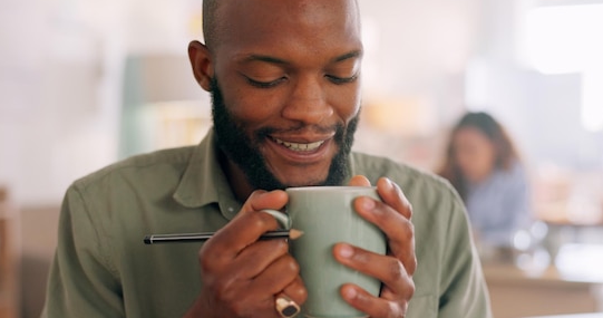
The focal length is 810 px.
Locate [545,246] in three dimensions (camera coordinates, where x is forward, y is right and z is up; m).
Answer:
(3.29, 0.99, -0.35)

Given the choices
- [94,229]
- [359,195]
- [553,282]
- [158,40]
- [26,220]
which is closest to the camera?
[359,195]

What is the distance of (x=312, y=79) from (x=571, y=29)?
5.77 metres

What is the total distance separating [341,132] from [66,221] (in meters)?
0.40

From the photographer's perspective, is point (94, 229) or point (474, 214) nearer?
point (94, 229)

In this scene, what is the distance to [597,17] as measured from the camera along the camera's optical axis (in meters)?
6.13

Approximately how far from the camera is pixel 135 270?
105 centimetres

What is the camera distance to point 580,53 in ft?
20.3

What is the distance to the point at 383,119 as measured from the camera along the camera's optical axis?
6300 mm

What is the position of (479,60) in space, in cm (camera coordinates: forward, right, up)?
(664, 146, 80)

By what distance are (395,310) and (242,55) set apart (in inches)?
13.3

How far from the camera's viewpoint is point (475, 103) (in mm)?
6556

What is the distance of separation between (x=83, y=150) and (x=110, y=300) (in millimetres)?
3596

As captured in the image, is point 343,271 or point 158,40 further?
point 158,40

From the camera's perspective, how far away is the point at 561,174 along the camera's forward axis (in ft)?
20.2

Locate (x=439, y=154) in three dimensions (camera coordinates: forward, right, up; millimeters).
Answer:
(6342, 1082, 35)

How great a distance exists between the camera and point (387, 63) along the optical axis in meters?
6.77

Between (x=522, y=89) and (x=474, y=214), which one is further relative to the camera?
(x=522, y=89)

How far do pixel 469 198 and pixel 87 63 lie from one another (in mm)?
2218

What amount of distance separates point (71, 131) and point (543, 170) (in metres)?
3.66

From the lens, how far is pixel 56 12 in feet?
14.1

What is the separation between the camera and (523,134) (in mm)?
6509

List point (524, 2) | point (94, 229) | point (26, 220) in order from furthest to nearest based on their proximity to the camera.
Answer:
point (524, 2)
point (26, 220)
point (94, 229)
